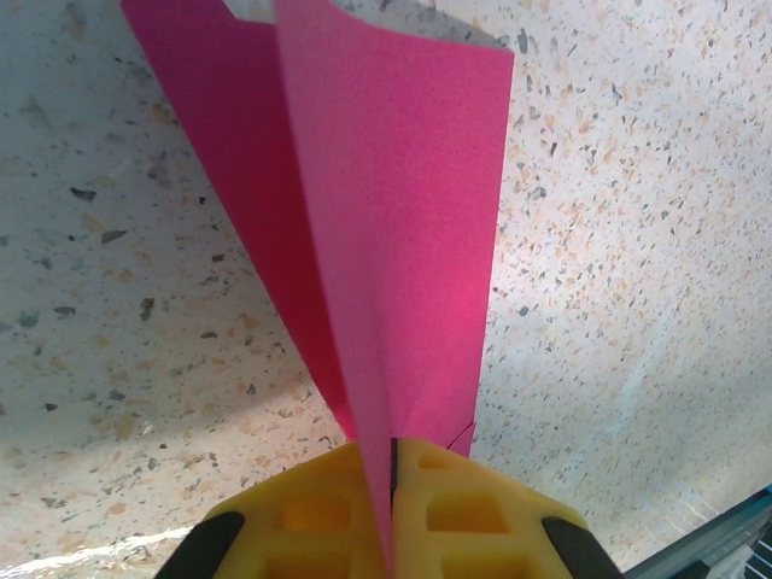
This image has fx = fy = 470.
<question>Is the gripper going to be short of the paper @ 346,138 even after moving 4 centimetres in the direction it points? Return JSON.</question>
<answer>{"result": false}</answer>
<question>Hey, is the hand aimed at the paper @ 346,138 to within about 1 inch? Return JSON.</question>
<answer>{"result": false}</answer>
